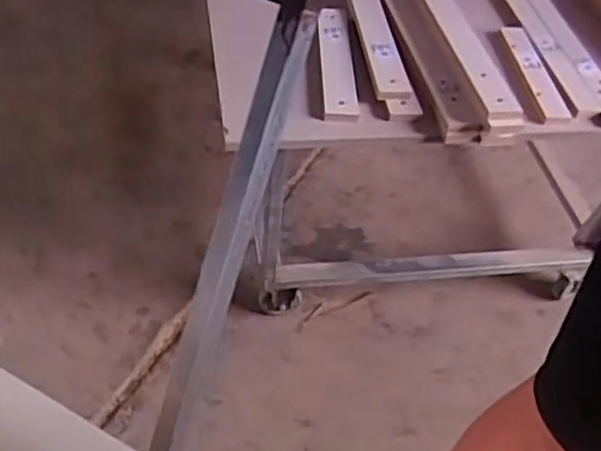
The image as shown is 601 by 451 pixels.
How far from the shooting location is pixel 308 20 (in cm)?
74.4

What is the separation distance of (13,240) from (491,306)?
1.236m

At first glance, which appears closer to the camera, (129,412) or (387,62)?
(387,62)

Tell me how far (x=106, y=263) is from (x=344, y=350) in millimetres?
641

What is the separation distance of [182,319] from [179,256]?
254 mm

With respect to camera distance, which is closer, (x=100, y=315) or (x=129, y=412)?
(x=129, y=412)

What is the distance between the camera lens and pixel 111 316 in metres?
1.711

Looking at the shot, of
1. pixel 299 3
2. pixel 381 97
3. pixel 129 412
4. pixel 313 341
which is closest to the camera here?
pixel 299 3

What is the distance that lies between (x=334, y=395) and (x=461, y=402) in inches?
11.28

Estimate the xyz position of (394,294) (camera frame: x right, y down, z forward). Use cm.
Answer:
(23.6, 17.4, 178.3)

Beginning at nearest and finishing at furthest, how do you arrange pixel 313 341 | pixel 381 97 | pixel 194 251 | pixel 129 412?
pixel 381 97, pixel 129 412, pixel 313 341, pixel 194 251

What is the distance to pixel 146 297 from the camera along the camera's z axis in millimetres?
1772

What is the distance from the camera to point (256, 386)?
154.7 cm

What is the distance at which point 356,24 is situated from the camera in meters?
1.510

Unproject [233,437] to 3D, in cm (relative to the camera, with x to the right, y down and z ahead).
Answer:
(-13.7, 43.2, 145.5)

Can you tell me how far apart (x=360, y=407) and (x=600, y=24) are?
0.987m

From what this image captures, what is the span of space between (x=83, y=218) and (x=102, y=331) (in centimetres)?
36.4

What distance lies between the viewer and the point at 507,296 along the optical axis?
1806 mm

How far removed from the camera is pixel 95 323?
1678mm

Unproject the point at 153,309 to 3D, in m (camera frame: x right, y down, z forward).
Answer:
(-0.357, 0.204, 1.726)

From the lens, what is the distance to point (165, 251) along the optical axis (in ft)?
6.268

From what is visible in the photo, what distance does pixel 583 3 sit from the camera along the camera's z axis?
1.588 m

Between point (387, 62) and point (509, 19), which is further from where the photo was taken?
point (509, 19)
